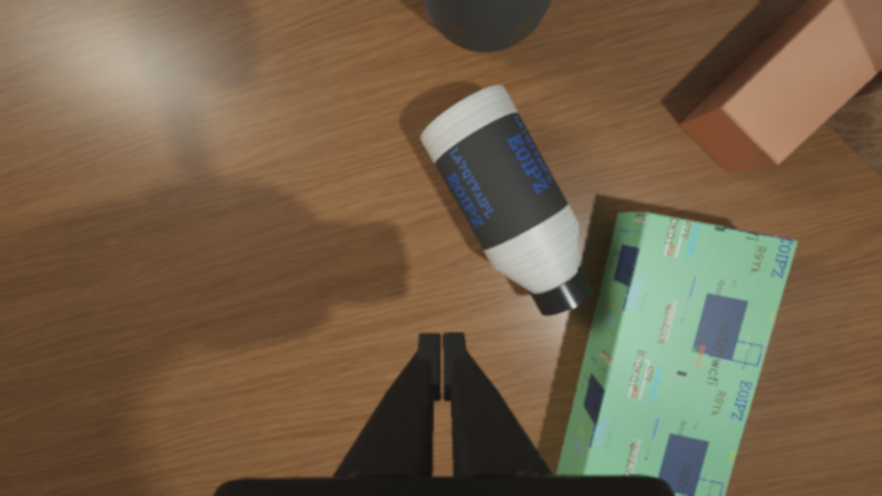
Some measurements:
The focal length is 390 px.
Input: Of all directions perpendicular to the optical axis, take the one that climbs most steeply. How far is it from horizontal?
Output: ~6 deg
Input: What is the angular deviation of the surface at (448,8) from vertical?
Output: ~2 deg
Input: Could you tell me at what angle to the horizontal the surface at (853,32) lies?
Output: ~0 deg
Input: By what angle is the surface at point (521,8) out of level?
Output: ~88 deg
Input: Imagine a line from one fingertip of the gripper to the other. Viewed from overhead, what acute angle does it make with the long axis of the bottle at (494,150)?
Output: ~61 deg
